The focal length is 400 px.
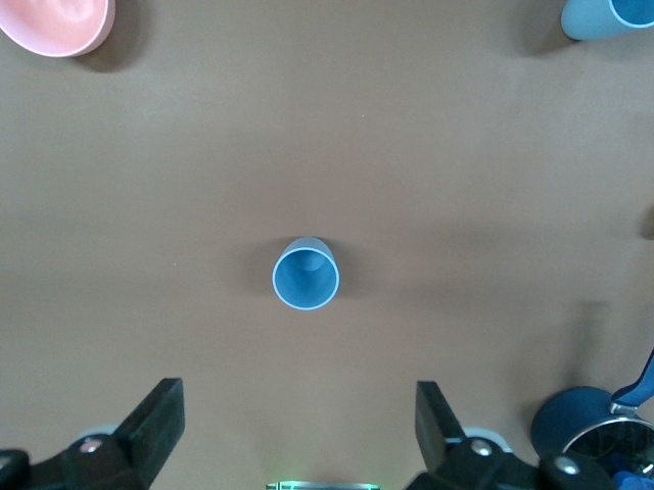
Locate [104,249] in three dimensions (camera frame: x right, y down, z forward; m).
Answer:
(-0.323, 0.004, 0.564)

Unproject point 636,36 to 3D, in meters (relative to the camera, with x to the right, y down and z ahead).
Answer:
(0.385, -0.265, 0.494)

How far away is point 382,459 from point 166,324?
42.5 centimetres

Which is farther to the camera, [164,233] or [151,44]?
[164,233]

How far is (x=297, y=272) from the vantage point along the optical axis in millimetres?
558

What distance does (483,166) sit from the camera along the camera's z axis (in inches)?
21.12

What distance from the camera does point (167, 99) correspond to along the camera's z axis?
0.510 meters

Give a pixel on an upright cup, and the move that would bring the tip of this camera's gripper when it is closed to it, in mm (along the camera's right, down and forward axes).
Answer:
(306, 274), offset (-22, -21, 396)

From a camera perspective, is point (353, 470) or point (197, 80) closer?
point (197, 80)

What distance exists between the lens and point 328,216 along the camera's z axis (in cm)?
55.4

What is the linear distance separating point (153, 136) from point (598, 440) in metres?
0.757

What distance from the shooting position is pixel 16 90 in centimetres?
50.5

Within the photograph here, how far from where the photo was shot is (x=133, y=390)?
62.8 cm

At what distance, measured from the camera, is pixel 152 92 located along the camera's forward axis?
507 millimetres

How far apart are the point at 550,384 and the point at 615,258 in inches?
8.73

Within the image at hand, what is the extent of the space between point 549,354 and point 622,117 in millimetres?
358

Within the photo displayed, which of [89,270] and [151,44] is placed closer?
[151,44]

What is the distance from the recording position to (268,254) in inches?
22.37
